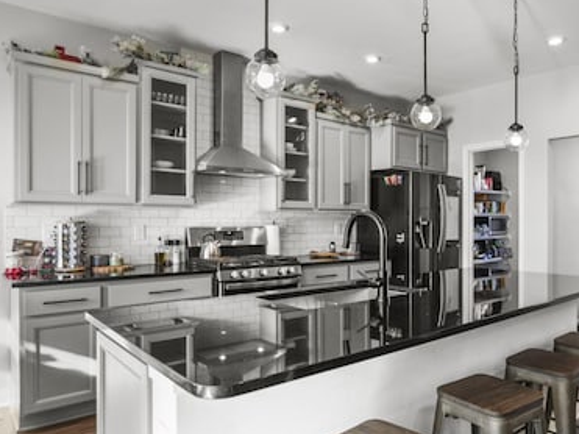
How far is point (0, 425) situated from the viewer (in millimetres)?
3087

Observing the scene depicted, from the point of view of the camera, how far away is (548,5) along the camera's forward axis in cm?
307

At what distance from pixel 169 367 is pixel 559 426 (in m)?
1.65

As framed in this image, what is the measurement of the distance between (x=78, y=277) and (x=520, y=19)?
3734mm

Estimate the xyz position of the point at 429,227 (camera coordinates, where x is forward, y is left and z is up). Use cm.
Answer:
(485, -160, -12)

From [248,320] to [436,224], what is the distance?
12.4 feet

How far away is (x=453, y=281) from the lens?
2.53 meters

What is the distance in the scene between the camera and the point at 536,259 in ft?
14.8

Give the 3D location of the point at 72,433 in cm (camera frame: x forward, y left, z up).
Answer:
(295, 133, -135)

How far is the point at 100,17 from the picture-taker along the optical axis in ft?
11.9

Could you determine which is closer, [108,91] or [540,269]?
[108,91]

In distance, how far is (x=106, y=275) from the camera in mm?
3211

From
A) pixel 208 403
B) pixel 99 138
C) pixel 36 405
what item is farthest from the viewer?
pixel 99 138

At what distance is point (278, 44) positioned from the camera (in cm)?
402

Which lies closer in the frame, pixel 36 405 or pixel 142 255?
pixel 36 405

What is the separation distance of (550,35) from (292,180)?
8.69 feet

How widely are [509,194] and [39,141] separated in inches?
226

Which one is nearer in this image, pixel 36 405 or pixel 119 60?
pixel 36 405

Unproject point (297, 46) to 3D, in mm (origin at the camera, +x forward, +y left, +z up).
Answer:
(4074, -91, 1545)

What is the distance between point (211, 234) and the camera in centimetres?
424

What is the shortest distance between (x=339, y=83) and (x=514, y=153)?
282 cm

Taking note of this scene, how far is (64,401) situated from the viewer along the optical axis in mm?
3042

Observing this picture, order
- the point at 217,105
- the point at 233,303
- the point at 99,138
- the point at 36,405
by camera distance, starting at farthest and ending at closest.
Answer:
the point at 217,105
the point at 99,138
the point at 36,405
the point at 233,303
